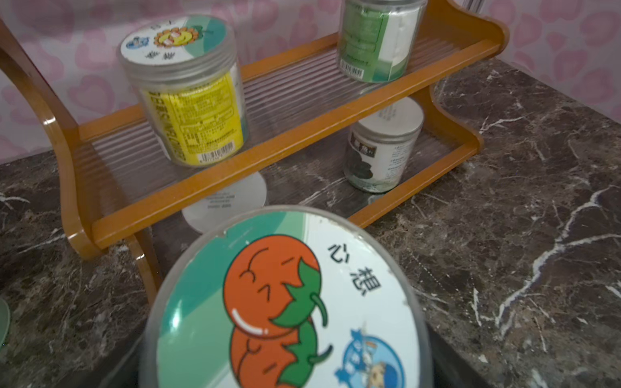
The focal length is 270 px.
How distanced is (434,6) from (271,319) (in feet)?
1.472

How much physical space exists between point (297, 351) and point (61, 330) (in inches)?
14.27

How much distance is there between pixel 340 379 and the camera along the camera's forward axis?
0.070 meters

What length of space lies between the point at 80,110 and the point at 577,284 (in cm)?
76.2

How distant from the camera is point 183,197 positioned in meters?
0.197

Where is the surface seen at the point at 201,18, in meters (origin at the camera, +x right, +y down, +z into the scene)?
(-0.084, -0.127, 0.192)

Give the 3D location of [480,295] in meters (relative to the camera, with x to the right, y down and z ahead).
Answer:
(0.187, 0.104, 0.331)

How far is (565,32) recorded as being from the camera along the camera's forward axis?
606 millimetres

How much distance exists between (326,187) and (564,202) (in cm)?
32.4

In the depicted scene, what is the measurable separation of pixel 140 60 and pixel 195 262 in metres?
0.147

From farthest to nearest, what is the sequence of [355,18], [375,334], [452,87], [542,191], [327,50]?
1. [452,87]
2. [542,191]
3. [327,50]
4. [355,18]
5. [375,334]

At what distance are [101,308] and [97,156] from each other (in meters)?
0.180

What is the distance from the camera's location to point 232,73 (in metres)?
0.187

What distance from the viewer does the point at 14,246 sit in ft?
1.103

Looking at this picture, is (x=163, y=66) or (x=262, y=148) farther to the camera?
(x=262, y=148)

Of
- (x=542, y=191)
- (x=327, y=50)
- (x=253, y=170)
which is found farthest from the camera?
(x=542, y=191)

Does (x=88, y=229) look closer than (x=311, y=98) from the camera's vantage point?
Yes

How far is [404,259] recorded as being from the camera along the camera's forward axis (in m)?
0.350

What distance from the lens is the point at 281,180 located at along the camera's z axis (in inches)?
16.12

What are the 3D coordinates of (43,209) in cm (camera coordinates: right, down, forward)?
(-40.6, 2.3, 37.0)

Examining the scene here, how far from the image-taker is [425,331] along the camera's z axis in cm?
7.8

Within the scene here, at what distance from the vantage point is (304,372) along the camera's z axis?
0.070m
